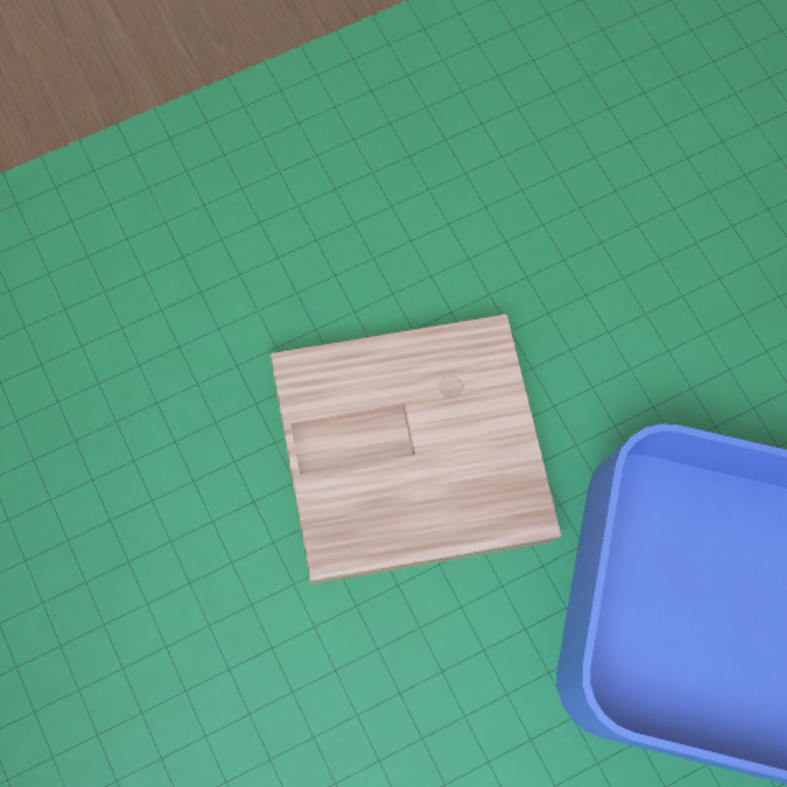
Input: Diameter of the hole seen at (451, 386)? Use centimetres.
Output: 1.8
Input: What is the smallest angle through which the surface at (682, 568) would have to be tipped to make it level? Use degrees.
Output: 0
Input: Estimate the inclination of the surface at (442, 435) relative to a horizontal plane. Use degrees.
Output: 0
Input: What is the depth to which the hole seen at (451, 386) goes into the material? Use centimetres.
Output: 0.3
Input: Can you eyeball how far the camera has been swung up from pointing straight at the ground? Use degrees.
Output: 17
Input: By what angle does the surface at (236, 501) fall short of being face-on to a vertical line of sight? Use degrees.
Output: 0
